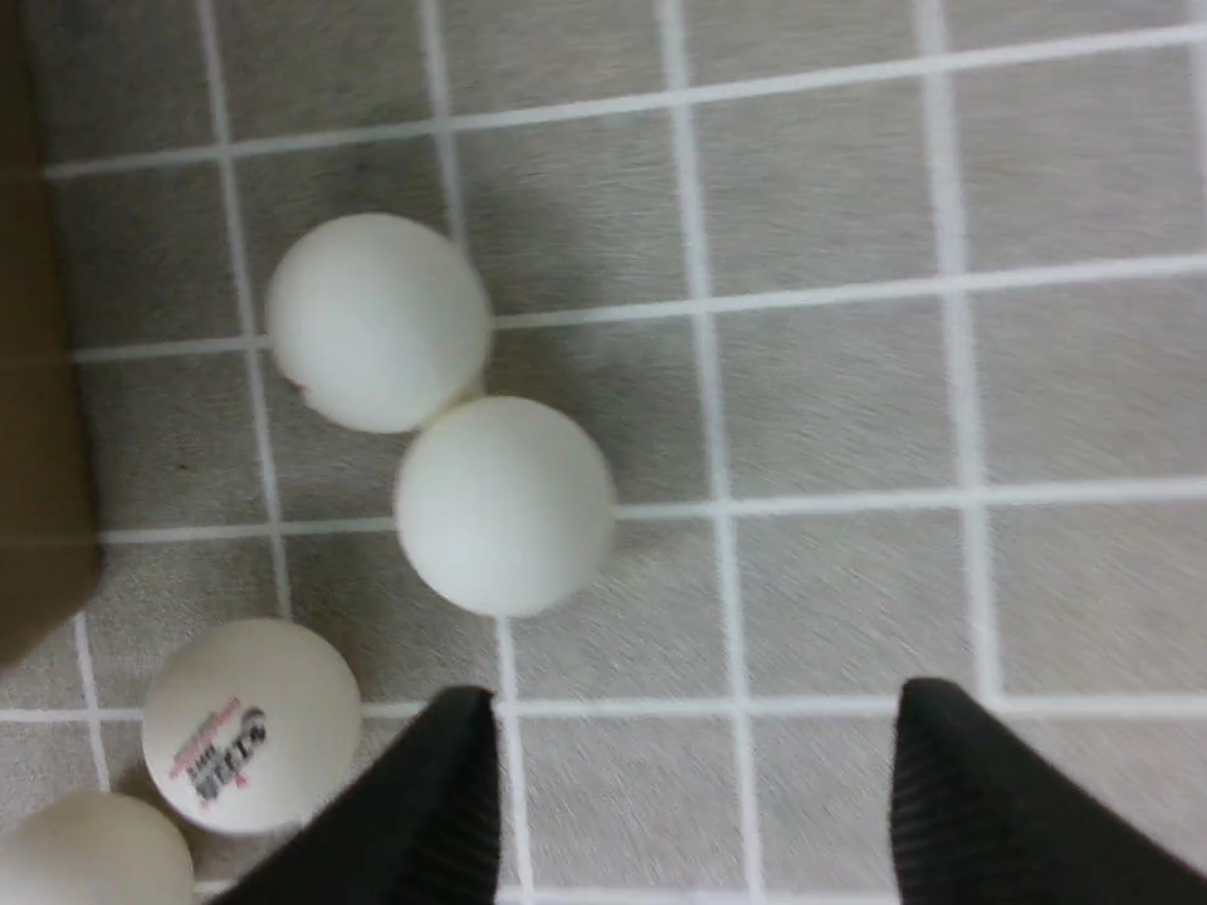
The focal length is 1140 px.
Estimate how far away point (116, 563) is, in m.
0.254
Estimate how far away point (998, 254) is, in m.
0.216
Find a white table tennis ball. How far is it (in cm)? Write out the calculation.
Location: (252, 712)
Edge pixels: (251, 620), (251, 833)
Apparent size = 833 - 620 = 213 px
Real size ≈ 4.0 cm
Distance from the camera = focal length × real size / apparent size = 1140 × 4.0 / 213 = 21.4 cm
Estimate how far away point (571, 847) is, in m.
0.244
